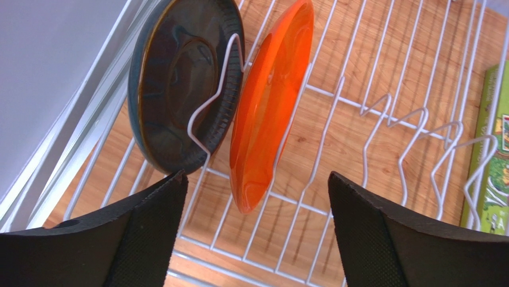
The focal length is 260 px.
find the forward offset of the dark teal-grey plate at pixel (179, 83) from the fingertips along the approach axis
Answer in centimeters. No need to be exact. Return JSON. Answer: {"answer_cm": 6}
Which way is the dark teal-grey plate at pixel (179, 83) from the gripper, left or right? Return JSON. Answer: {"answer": "left"}
